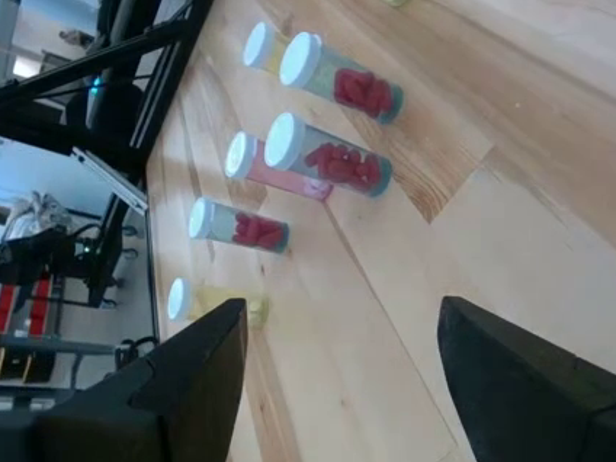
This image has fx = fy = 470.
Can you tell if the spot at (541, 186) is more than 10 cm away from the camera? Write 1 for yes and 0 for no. 1
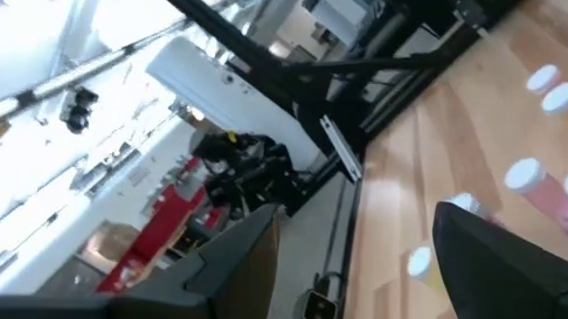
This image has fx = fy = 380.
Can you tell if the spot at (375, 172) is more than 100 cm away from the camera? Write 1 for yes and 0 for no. 0
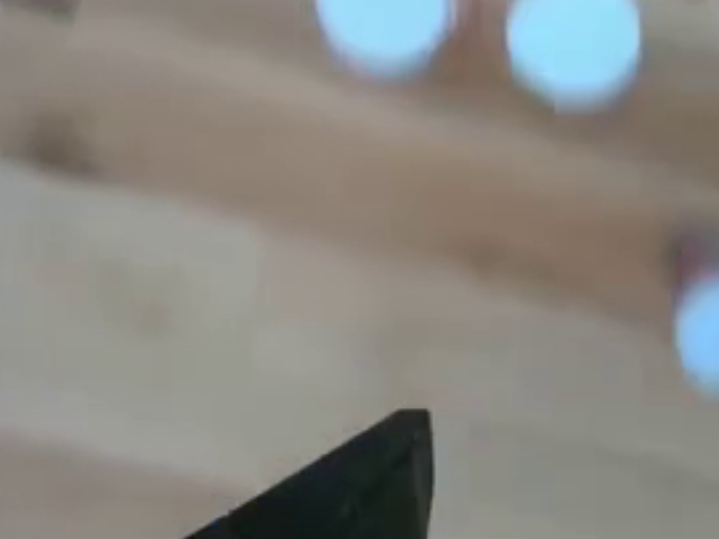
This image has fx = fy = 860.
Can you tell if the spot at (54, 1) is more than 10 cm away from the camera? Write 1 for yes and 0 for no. 1
